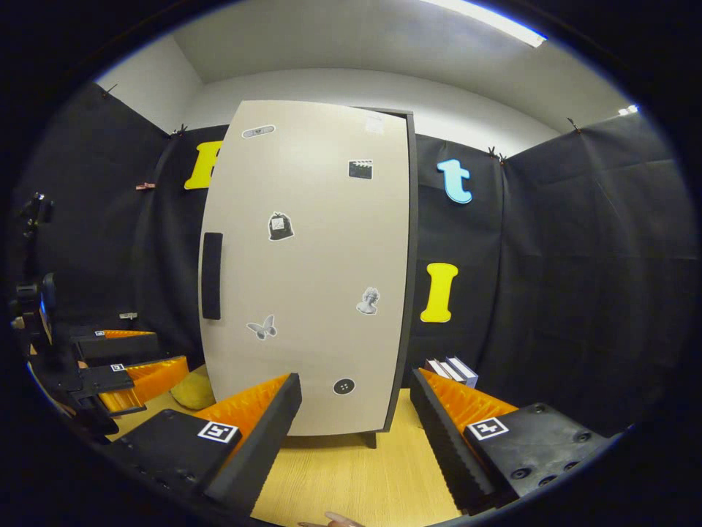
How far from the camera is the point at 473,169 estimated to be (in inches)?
31.42

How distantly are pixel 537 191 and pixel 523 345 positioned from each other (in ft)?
2.159

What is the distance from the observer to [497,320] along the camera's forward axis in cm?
75.8

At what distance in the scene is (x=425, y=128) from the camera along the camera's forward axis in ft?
2.752

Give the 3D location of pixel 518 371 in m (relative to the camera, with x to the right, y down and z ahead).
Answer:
(0.632, 0.454, 0.615)

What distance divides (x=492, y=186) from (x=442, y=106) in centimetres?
57.5

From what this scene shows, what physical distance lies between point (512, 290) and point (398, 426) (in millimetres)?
686

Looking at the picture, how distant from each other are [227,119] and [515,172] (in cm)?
132.0

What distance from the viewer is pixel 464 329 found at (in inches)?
31.14

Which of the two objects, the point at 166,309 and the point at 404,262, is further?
the point at 166,309

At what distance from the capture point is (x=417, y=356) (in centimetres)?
78.8

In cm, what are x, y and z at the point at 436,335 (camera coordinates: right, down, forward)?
(32.0, 30.4, 79.1)

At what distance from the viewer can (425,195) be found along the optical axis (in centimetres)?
78.1

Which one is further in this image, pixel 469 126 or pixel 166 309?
pixel 469 126

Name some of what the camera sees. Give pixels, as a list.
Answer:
- wooden bench [349, 476]
- tall pale cabinet door [308, 271]

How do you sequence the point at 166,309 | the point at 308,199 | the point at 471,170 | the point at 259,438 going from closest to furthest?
the point at 259,438
the point at 308,199
the point at 166,309
the point at 471,170

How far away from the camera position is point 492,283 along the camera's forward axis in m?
0.794

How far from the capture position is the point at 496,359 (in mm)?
723
